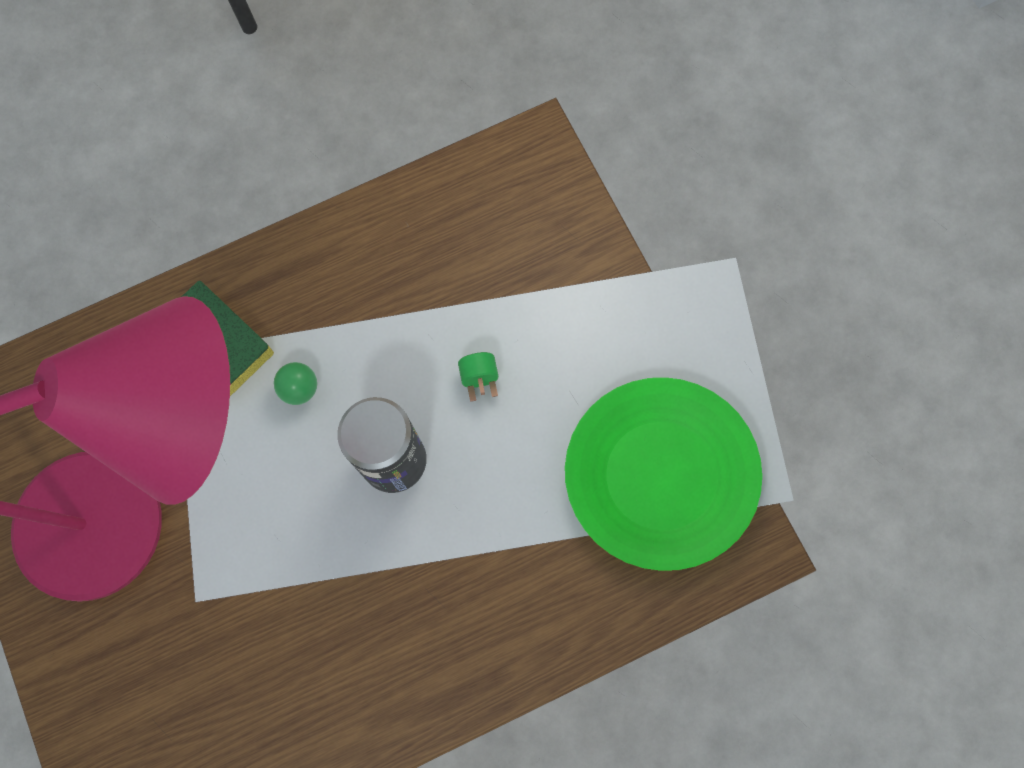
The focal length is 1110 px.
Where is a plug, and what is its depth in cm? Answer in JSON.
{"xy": [478, 373], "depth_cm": 107.4}
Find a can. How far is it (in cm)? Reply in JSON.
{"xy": [382, 444], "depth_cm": 97.6}
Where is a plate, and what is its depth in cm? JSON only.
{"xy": [663, 473], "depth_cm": 107.6}
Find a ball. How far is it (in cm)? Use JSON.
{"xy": [295, 383], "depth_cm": 108.0}
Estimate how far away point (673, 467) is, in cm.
107.7
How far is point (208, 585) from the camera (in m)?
1.071
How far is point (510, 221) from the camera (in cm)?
116.3
